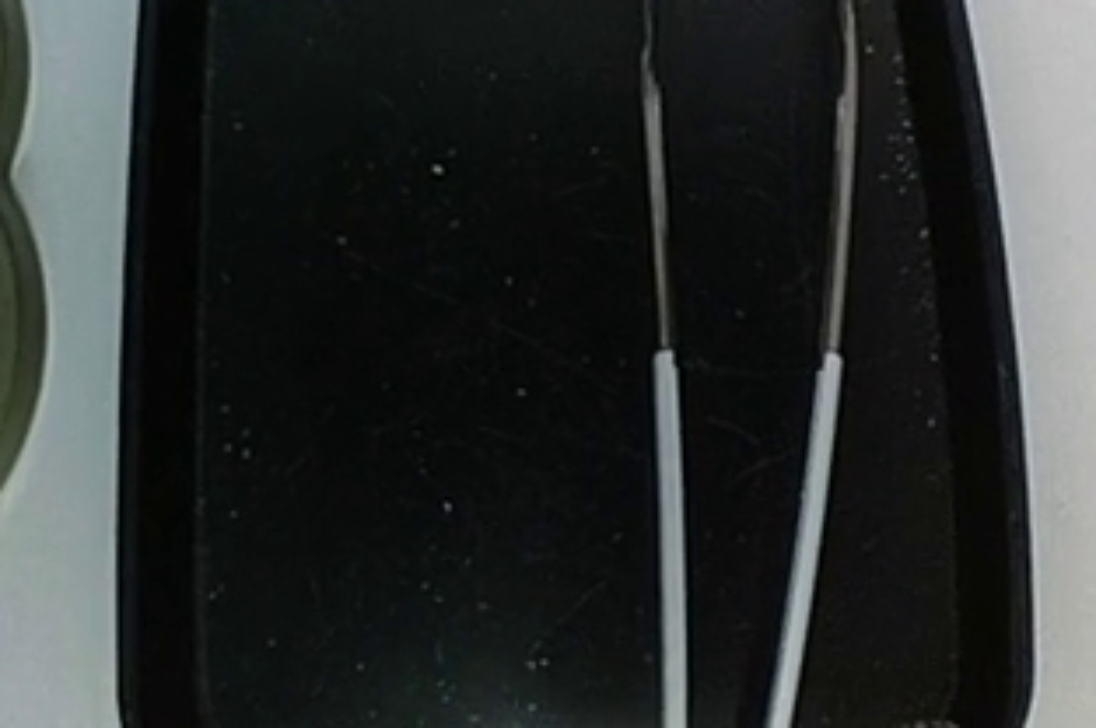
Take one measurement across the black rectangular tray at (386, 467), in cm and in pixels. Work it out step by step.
True size ≈ 24.0 cm
Edge pixels: (127, 277), (998, 245)
Apparent size = √((998 − 127)² + (277 − 245)²) = 872 px
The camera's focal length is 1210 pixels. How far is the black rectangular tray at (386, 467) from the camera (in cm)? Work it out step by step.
Distance = focal length × true size ÷ apparent size = 1210 × 24.0 ÷ 872 = 33.3 cm
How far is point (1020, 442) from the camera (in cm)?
27.7
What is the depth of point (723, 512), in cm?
30.8
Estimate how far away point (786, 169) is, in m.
0.33
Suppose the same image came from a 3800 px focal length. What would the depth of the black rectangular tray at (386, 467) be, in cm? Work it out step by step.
Distance = focal length × true size ÷ apparent size = 3800 × 24.0 ÷ 872 = 104.6 cm
